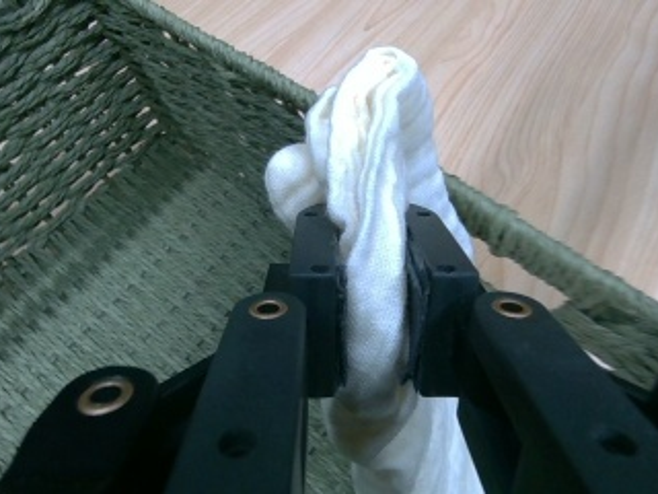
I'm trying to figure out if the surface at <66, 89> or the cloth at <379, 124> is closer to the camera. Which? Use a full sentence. Of the two, the surface at <66, 89> and the cloth at <379, 124>, the one nearest the camera is the cloth at <379, 124>.
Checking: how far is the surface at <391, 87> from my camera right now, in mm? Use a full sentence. Seen from the camera, the surface at <391, 87> lies at a depth of 105 mm.
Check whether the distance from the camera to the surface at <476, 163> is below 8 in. no
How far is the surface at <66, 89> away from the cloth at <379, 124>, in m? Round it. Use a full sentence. The distance separating the surface at <66, 89> and the cloth at <379, 124> is roughly 0.18 m.
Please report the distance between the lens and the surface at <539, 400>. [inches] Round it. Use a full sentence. From where the picture was taken, the surface at <539, 400> is about 2 in away.
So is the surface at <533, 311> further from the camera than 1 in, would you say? yes
